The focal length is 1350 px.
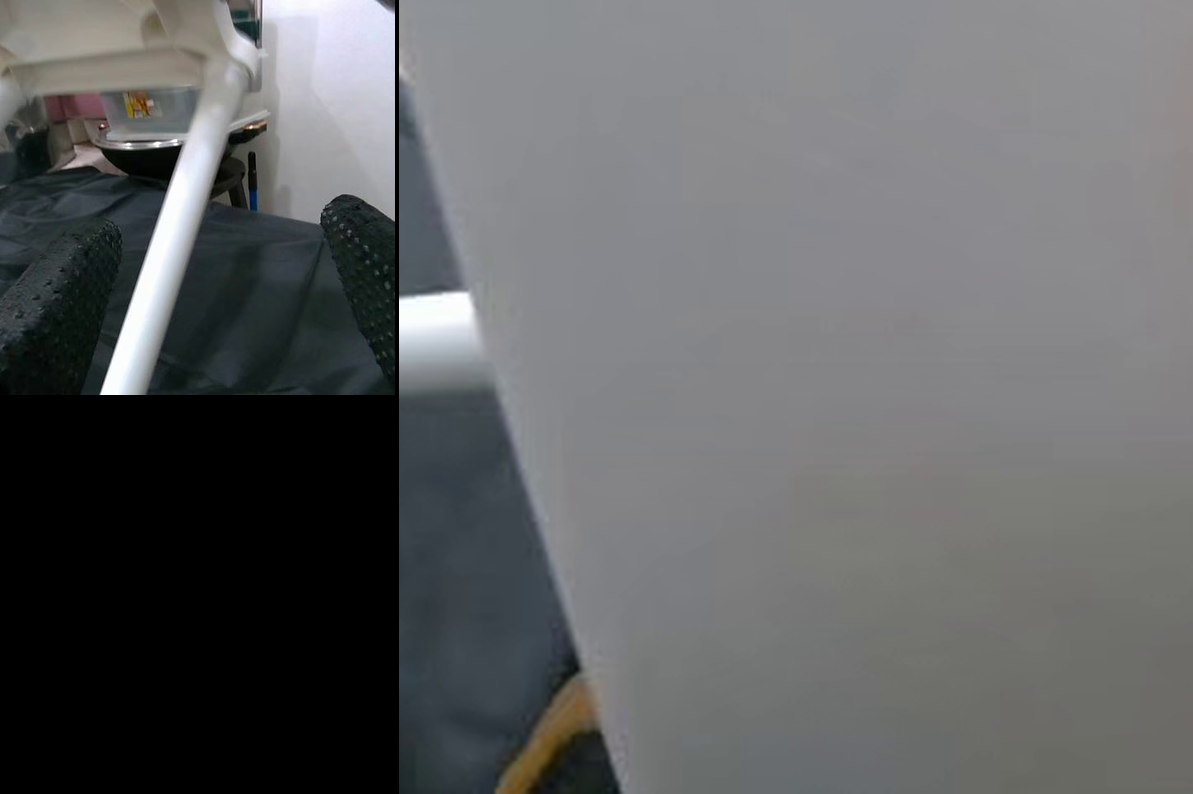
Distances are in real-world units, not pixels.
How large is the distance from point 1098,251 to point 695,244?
0.018 m

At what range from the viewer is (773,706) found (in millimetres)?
71

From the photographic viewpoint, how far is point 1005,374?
6.2 centimetres

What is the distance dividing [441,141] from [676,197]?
1.1 cm

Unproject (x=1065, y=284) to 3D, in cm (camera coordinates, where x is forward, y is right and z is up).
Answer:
(5.9, 1.2, 0.5)

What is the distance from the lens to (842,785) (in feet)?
0.235

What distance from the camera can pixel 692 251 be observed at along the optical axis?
6.2cm

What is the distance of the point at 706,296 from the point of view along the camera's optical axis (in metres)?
0.062

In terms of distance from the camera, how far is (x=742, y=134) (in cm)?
5.9

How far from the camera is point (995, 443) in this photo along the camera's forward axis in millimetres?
63

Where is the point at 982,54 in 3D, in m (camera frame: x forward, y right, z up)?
(0.056, 0.008, 0.014)

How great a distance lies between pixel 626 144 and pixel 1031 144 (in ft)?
0.058

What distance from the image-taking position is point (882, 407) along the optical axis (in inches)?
2.50

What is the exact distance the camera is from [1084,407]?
0.203ft

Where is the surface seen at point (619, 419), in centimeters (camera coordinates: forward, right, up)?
(6.6, -0.8, -0.1)

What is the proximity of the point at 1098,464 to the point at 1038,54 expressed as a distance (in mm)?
20
